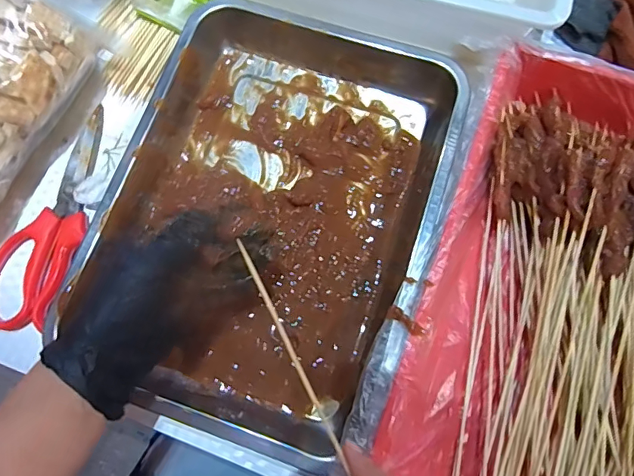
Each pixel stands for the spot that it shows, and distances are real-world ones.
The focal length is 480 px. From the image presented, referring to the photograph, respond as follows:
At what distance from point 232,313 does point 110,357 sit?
131 millimetres

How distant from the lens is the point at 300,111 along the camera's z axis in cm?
45.3

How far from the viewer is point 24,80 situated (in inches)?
15.10

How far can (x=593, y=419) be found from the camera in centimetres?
34.1

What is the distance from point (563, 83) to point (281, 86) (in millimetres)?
256

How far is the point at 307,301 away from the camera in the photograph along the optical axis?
408 millimetres

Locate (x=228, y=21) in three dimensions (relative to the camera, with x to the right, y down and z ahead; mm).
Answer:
(-83, -203, 434)

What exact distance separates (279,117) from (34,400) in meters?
0.301

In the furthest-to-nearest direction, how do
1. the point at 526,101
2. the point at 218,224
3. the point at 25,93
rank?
the point at 526,101 → the point at 25,93 → the point at 218,224

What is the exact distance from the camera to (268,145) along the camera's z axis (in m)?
0.446

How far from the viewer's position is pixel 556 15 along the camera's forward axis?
0.370m

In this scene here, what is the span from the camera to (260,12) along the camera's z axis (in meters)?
0.430

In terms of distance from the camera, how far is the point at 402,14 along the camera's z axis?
1.655 feet

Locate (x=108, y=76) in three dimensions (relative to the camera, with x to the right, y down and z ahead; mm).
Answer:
(-209, -162, 465)

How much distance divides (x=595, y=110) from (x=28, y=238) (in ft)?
1.701

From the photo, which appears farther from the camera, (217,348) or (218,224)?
(217,348)

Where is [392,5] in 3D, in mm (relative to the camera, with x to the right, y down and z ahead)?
(82, -253, 504)

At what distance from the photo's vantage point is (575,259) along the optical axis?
359 millimetres

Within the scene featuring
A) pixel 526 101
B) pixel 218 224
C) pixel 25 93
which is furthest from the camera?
pixel 526 101

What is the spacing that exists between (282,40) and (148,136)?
0.521 ft

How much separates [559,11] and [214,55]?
301mm

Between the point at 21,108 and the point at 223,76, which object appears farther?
the point at 223,76

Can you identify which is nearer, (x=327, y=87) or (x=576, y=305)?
(x=576, y=305)
